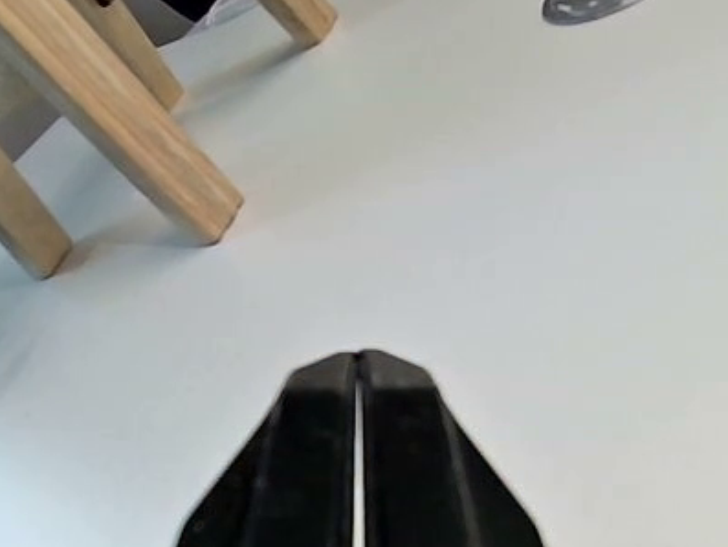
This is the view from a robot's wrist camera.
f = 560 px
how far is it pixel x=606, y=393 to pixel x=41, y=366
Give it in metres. 0.280 m.
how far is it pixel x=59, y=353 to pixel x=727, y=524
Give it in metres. 0.298 m.
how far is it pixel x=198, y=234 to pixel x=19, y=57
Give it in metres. 0.109 m.
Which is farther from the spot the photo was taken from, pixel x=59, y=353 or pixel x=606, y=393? Pixel x=59, y=353.
